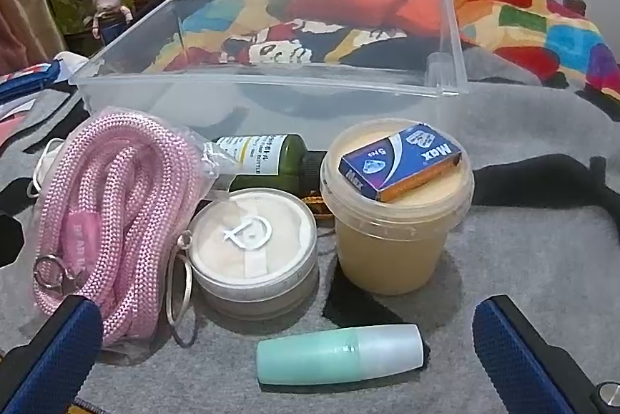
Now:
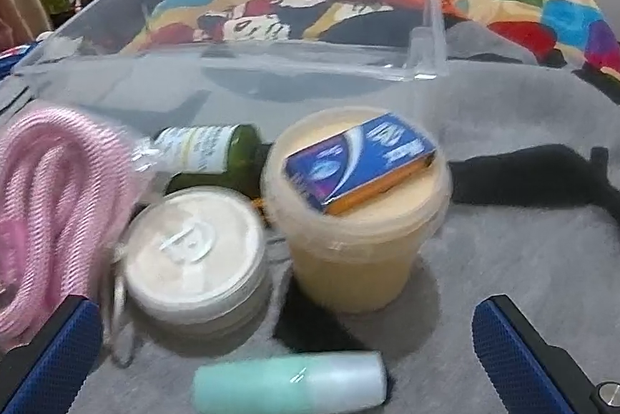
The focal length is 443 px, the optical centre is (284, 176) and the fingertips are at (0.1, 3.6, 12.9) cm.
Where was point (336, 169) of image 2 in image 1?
[384, 166]
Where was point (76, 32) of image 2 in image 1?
[122, 49]
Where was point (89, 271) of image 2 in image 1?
[158, 258]
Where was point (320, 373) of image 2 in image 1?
[367, 342]
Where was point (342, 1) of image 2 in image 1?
[359, 28]
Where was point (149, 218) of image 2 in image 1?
[209, 214]
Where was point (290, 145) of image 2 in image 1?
[343, 148]
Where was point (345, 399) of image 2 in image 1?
[390, 363]
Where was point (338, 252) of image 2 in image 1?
[387, 232]
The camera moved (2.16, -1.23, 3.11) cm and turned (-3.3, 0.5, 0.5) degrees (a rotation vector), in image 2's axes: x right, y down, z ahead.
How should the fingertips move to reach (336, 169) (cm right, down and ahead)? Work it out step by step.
Match in image 1: (384, 166)
Lens distortion: small
Corrected for the turn = (384, 166) rotated by (3.3, -0.5, -0.5) degrees = (380, 140)
Shift in x = 380 - 336 = 44 px
Pixels from centre = 380 - 284 = 96 px
Depth = (focal length * move right - pixels from centre * move ahead) / shift = (443 * 2.16 - 96 * 3.11) / 44 = (956.88 - 298.56) / 44 = 658.32 / 44 = 15.0 cm
Right of the camera = (x - centre x) * depth / focal length = (336 - 284) * 15.0 / 443 = 1.8 cm
Down from the camera = (y - centre y) * depth / focal length = (169 - 176) * 15.0 / 443 = -0.2 cm
From the fingertips = (right, down, depth) - fingertips = (1.8, -0.2, 15.0) - (0.1, 3.6, 12.9) = (1.7, -3.8, 2.1) cm
If I closed now, would that point be between the fingertips? no
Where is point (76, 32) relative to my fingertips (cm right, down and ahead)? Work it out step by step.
Match in image 1: (122, 49)
Lens distortion: too large to triangulate
Depth by eye ~ 28.8 cm
Right of the camera ~ -15.3 cm
Down from the camera ~ -10.6 cm
From the fingertips = (right, down, depth) - fingertips = (-15.3, -10.6, 28.8) - (0.1, 3.6, 12.9) = (-15.4, -14.2, 15.9) cm
If I closed now, would that point be between the fingertips? no
